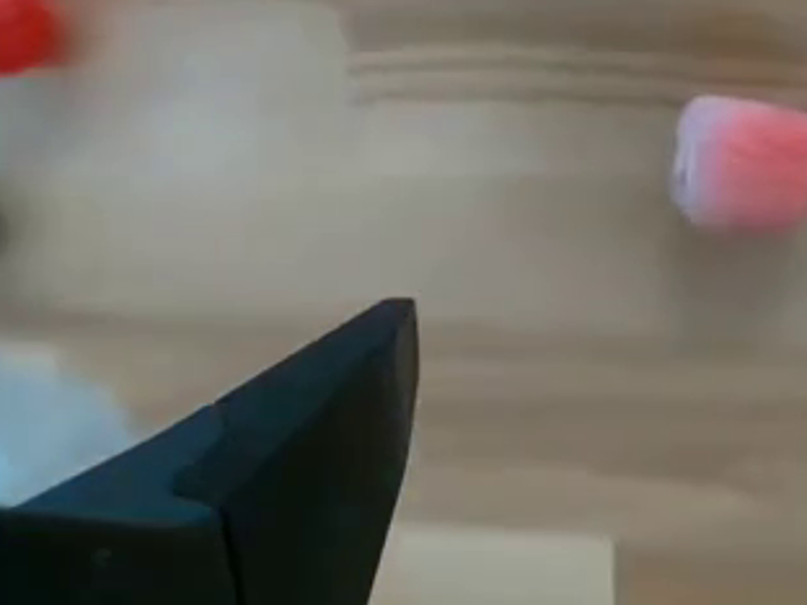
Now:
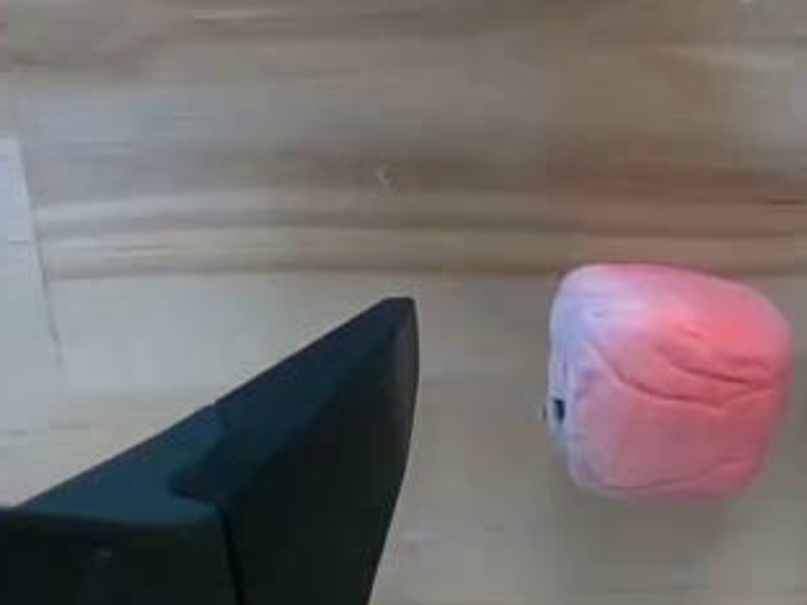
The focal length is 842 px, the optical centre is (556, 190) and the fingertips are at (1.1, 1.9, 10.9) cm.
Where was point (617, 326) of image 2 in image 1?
[720, 136]
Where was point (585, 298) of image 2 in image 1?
[701, 119]
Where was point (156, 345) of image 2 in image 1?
[427, 146]
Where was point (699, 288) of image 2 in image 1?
[776, 116]
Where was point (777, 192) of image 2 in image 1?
out of view
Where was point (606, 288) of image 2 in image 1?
[715, 113]
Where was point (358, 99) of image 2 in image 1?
out of view
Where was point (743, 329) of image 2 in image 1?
[804, 140]
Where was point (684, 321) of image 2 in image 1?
[764, 134]
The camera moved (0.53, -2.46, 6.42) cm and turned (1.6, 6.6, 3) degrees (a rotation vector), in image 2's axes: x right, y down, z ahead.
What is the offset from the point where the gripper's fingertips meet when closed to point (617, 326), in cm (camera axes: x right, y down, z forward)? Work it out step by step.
Match in image 1: (720, 136)
Lens distortion: small
Corrected for the turn = (720, 136) rotated by (-1.6, -6.6, -3) degrees = (619, 154)
Disparity in y = 154 − 326 = -172 px
Pixels from centre = 154 − 190 = -36 px
Depth = (focal length × move down − pixels from centre × move ahead) / disparity = (842 × (-2.46) − (-36) × 6.42) / (-172) = (-2071.32 − (-231.12)) / (-172) = -1840.2 / (-172) = 10.7 cm
Right of the camera = (x − centre x) × depth / focal length = (617 − 556) × 10.7 / 842 = 0.8 cm
Down from the camera = (y − centre y) × depth / focal length = (326 − 190) × 10.7 / 842 = 1.7 cm
From the fingertips = (right, down, depth) − fingertips = (0.8, 1.7, 10.7) − (1.1, 1.9, 10.9) = (-0.3, -0.2, -0.2) cm
Between the fingers? yes
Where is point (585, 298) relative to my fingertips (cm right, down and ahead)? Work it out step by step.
Match in image 1: (701, 119)
Lens distortion: small
Corrected for the turn = (701, 119) rotated by (-1.6, -6.6, -3) degrees = (599, 139)
Disparity in y = 139 − 298 = -159 px
Pixels from centre = 139 − 190 = -51 px
Depth = (focal length × move down − pixels from centre × move ahead) / disparity = (842 × (-2.46) − (-51) × 6.42) / (-159) = (-2071.32 − (-327.42)) / (-159) = -1743.9 / (-159) = 11.0 cm
Right of the camera = (x − centre x) × depth / focal length = (585 − 556) × 11.0 / 842 = 0.4 cm
Down from the camera = (y − centre y) × depth / focal length = (298 − 190) × 11.0 / 842 = 1.4 cm
From the fingertips = (right, down, depth) − fingertips = (0.4, 1.4, 11.0) − (1.1, 1.9, 10.9) = (-0.7, -0.5, 0.1) cm
Between the fingers? yes
